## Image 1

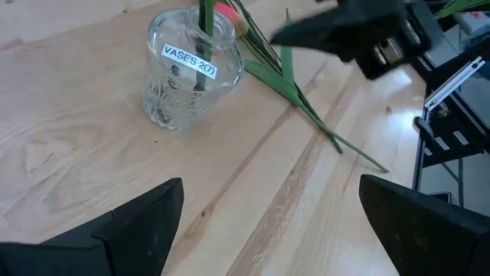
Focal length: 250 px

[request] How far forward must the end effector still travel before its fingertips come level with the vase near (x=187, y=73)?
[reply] 6.5 cm
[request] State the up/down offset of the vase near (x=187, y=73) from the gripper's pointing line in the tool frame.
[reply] up: 4.2 cm
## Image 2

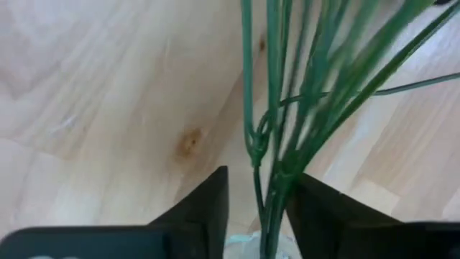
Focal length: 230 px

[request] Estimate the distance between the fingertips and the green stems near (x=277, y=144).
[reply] 1.7 cm
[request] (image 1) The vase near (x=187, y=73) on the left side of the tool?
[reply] yes
